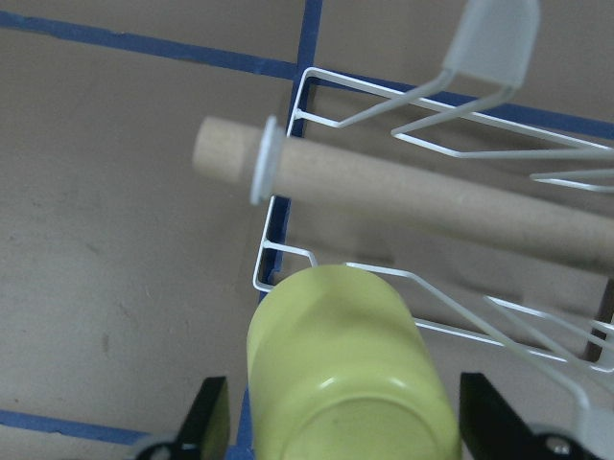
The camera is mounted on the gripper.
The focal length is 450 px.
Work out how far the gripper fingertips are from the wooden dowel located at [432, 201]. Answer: Distance is 91 millimeters.
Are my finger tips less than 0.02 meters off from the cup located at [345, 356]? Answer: Nope.
